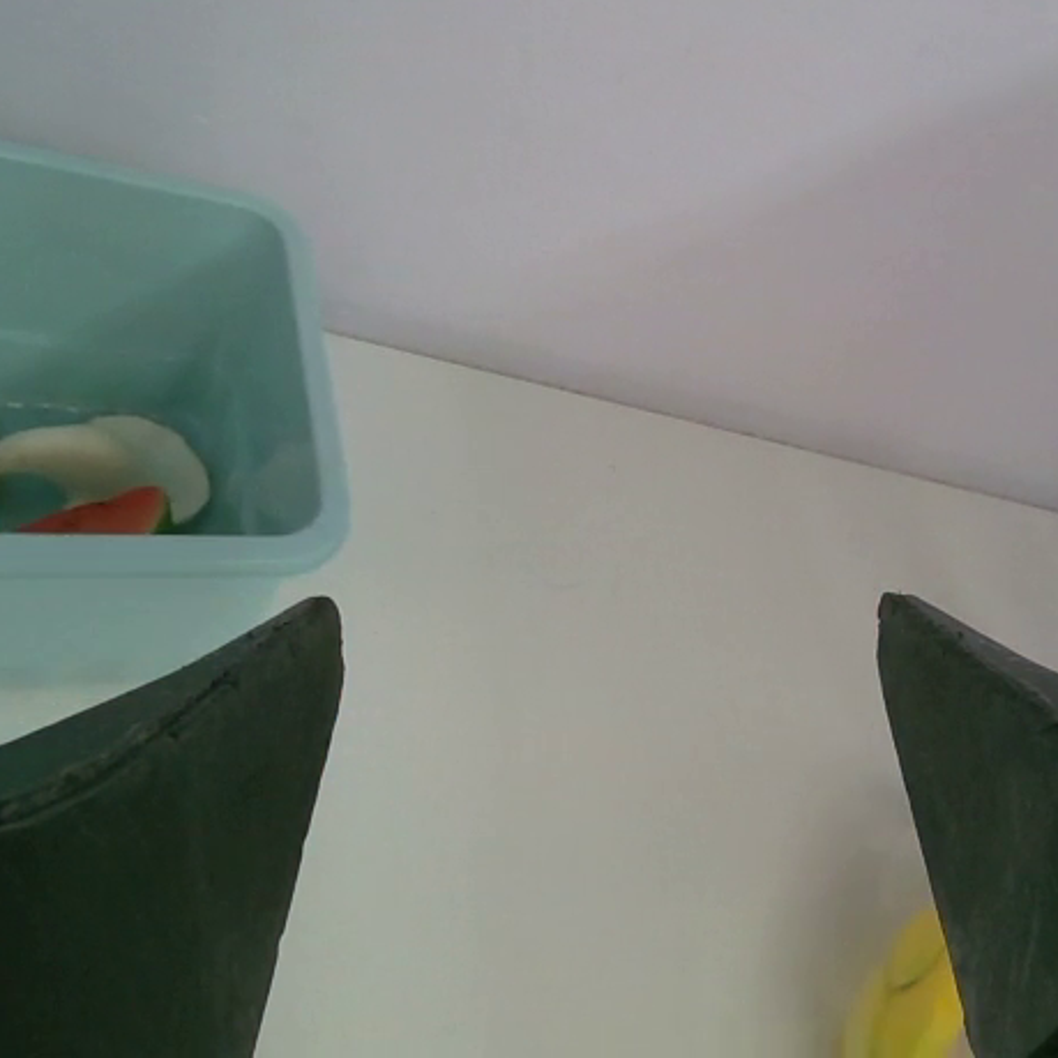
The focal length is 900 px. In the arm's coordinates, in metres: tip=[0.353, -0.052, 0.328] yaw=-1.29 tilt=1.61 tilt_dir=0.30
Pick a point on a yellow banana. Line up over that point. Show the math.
Yellow banana: at (909, 1013)
Where the gripper would land: (263, 1029)
Offset right in the picture ≈ 0.296 m
Offset up in the picture ≈ 0.025 m
Picture right, in the arm's axes = (cos(yaw), sin(yaw)) = (cos(-1.29), sin(-1.29)) = (0.277, -0.961)
Picture up, in the arm's axes = (-sin(yaw), cos(yaw)) = (0.961, 0.277)
Move = offset right * picture right + offset up * picture up = 0.296 * (0.277, -0.961) + 0.025 * (0.961, 0.277) = (0.106, -0.278) m
Goal = tip + move = (0.353, -0.052) + (0.106, -0.278) = (0.459, -0.330) m
Length of the move = sqrt(0.106^2 + (-0.278)^2) = 0.298 m
Lined up to begin with (within 0.02 m)? 0.298 >= 0.02, so no
